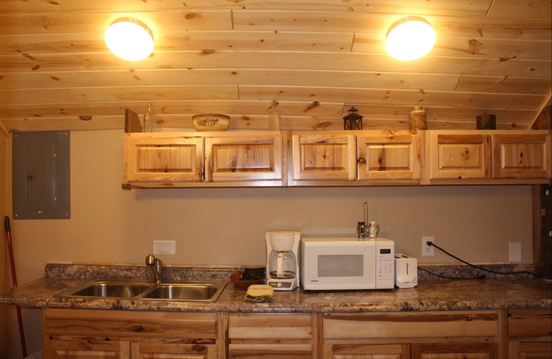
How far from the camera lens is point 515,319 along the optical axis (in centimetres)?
174

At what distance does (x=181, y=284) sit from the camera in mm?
2164

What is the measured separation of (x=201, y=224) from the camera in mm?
2326

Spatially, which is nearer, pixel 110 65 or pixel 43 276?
pixel 110 65

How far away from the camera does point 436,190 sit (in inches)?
91.1

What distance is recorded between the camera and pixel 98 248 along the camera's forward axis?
2332 millimetres

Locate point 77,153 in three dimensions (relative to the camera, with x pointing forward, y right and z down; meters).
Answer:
(2.34, -1.47, -0.19)

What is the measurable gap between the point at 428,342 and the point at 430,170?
0.98 meters

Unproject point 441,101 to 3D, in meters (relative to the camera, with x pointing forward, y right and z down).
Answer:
(2.08, 1.09, -0.51)

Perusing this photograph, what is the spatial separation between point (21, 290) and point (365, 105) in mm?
2481

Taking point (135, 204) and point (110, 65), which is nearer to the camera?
point (110, 65)

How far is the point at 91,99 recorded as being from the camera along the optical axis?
2.09 metres

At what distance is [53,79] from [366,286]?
2293 millimetres

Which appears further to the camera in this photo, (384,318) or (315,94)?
(315,94)

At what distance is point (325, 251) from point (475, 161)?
1.09 meters

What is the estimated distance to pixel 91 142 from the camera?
7.69ft

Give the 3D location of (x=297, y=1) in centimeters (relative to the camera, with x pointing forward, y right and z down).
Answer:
(155, 10, -88)

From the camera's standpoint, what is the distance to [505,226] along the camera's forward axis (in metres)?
2.31

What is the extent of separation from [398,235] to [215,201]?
136cm

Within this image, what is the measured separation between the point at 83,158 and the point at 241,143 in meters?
1.27

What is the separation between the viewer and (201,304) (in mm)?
1722
